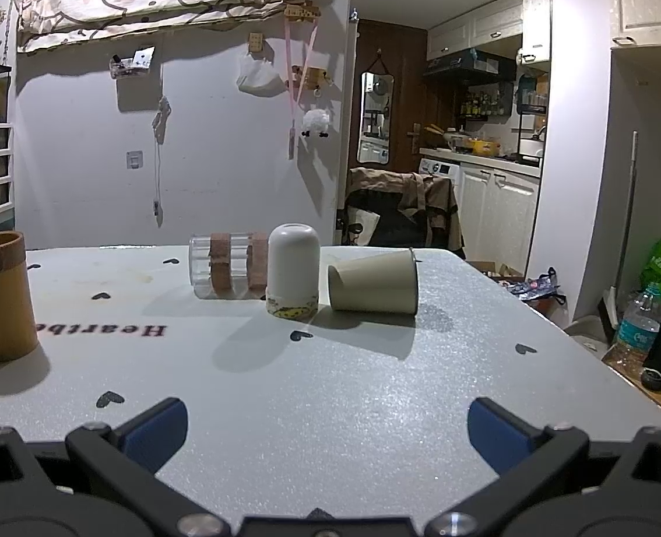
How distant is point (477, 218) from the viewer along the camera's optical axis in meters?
2.594

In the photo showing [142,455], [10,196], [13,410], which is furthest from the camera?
[10,196]

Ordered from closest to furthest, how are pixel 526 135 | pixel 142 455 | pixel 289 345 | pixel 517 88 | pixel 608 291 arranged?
1. pixel 142 455
2. pixel 289 345
3. pixel 608 291
4. pixel 526 135
5. pixel 517 88

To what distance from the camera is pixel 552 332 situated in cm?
50.5

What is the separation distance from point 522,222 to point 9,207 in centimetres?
228.2

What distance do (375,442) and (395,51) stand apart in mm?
3566

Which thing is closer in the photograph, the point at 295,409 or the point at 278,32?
the point at 295,409

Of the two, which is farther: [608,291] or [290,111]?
[608,291]

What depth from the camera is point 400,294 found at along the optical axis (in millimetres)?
498

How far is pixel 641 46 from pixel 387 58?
7.921 feet

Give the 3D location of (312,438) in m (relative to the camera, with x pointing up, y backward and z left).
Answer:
(-0.126, -0.304, 0.013)

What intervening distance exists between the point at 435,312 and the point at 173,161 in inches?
41.53

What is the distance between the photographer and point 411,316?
53.3 cm

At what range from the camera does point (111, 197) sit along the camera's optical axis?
1.283 metres

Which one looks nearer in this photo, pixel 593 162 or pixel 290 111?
pixel 290 111

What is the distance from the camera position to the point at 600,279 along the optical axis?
161.4 cm

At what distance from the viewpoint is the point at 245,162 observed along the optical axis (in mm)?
1331

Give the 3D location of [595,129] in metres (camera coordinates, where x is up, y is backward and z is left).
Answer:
(0.593, -1.491, -1.094)

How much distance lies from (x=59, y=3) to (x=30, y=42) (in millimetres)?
158

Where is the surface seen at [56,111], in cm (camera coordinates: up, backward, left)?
(53.2, -115.1, 89.8)

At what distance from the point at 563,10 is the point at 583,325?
147.7 cm

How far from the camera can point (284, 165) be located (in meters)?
1.355

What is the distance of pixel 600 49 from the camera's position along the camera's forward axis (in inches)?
53.90
